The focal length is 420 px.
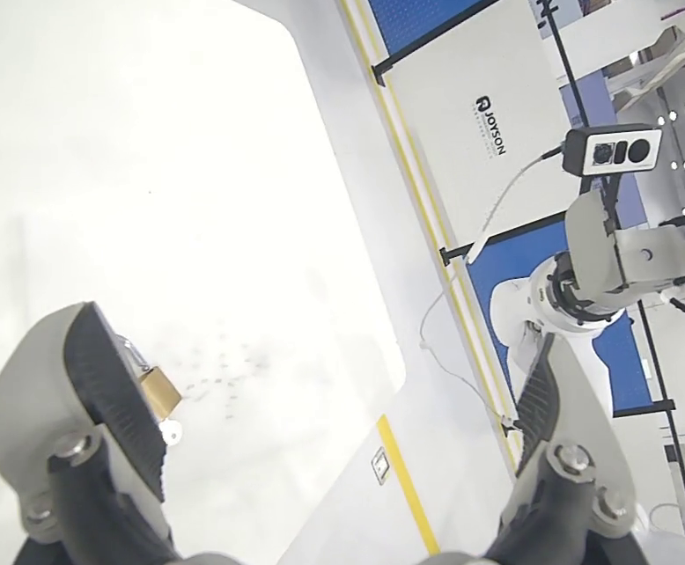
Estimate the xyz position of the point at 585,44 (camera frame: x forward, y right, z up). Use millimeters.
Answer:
(4530, 2569, 2525)

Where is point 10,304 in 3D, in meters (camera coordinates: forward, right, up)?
(0.253, -0.205, -0.013)

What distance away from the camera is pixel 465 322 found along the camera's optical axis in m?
3.04

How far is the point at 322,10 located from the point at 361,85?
1.480 feet

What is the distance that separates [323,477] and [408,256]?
2205mm

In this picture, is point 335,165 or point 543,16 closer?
point 335,165

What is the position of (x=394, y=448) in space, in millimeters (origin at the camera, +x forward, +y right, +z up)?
(1799, 231, -728)

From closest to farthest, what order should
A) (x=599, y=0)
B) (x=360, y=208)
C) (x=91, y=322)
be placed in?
(x=91, y=322) < (x=360, y=208) < (x=599, y=0)

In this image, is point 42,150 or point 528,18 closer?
point 42,150

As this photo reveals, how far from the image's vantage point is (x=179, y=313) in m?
0.35

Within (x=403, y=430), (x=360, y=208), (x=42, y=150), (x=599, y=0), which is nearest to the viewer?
(x=42, y=150)

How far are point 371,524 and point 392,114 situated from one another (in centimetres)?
252.7

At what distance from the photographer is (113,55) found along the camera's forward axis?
1.210ft

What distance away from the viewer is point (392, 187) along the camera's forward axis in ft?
8.72

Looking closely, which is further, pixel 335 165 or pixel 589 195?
pixel 335 165

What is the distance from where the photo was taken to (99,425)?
0.256ft

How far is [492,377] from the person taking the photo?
309.9 centimetres

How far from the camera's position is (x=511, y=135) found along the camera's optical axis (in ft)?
8.61

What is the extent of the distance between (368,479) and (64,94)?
158.5 cm

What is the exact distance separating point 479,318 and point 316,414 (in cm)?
275.9

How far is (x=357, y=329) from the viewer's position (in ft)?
1.98

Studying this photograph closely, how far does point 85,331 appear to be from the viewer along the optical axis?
0.09 metres

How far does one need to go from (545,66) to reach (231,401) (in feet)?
9.18
